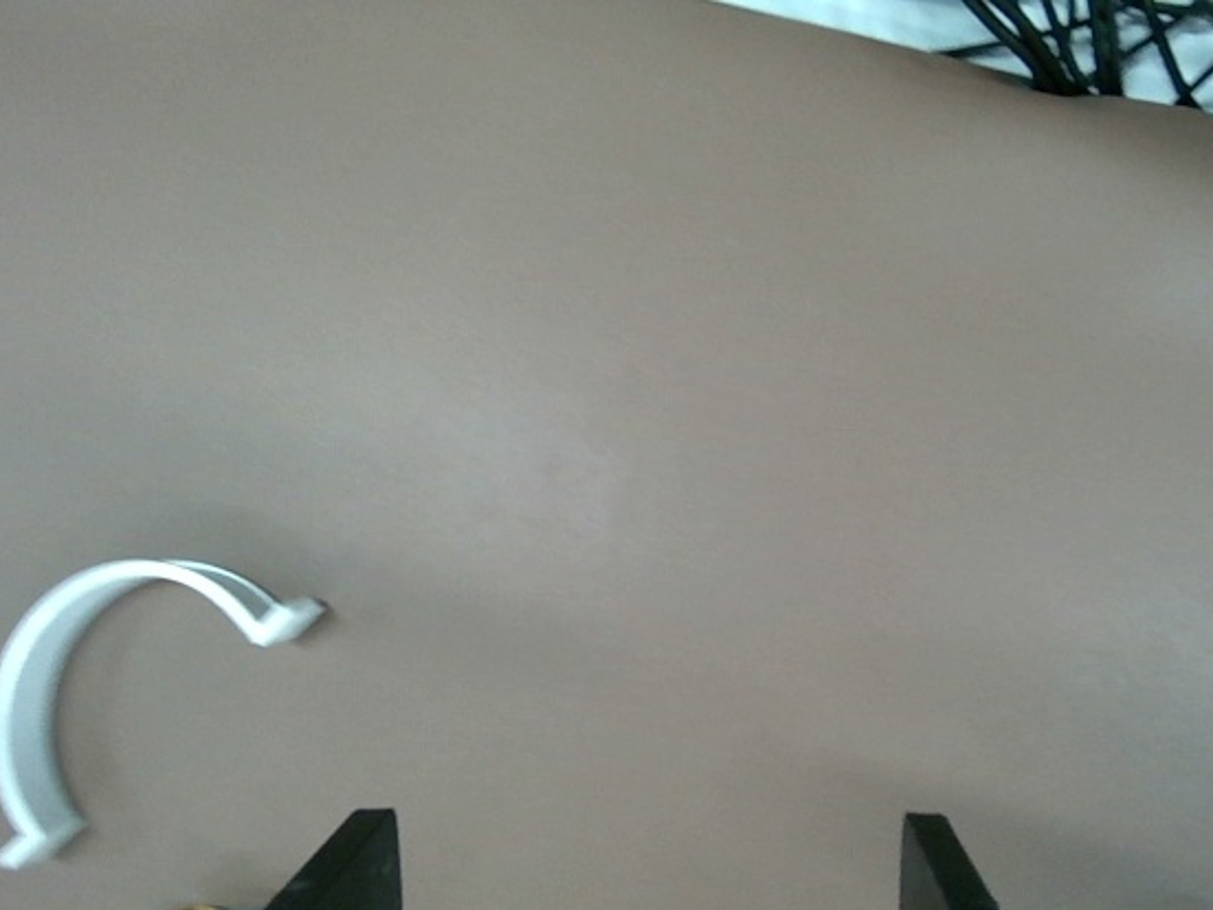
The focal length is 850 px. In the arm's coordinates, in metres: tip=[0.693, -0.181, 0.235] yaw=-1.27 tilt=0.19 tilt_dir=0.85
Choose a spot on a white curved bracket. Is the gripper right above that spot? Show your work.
White curved bracket: pixel (29, 785)
Going straight down, the gripper lands at: (733, 703)
Offset right in the picture ≈ -0.355 m
Offset up in the picture ≈ -0.040 m
Picture right, in the arm's axes = (cos(yaw), sin(yaw)) = (cos(-1.27), sin(-1.27)) = (0.296, -0.955)
Picture up, in the arm's axes = (-sin(yaw), cos(yaw)) = (0.955, 0.296)
Move = offset right × picture right + offset up × picture up = -0.355 × (0.296, -0.955) + (-0.040) × (0.955, 0.296) = (-0.143, 0.327) m
Goal = tip + move = (0.693, -0.181) + (-0.143, 0.327) = (0.550, 0.146) m
Distance to move = √((-0.143)² + 0.327²) = 0.357 m
Lined up (within 0.02 m)? 0.357 ≥ 0.02, so no
